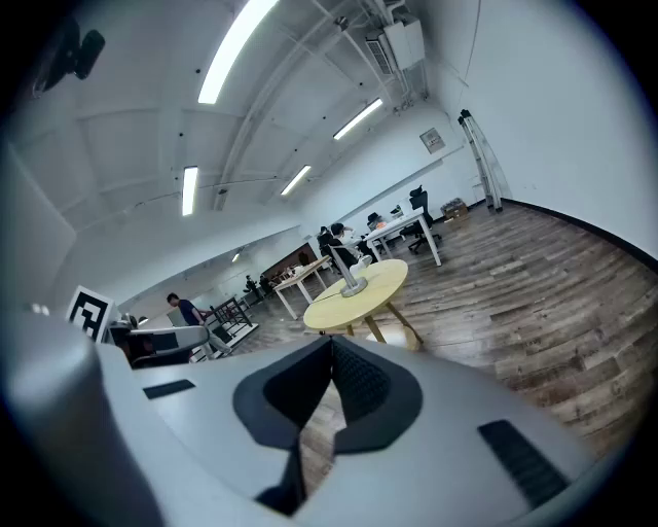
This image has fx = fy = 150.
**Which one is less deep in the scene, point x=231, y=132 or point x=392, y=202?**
point x=231, y=132

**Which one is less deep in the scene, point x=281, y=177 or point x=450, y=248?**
point x=450, y=248

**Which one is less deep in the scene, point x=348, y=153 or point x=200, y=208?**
point x=200, y=208

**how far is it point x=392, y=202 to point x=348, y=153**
6.5 ft

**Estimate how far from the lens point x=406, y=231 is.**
8.7 ft

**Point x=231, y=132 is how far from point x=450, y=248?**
13.9 ft

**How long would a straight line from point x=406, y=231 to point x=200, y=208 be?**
16.6 ft

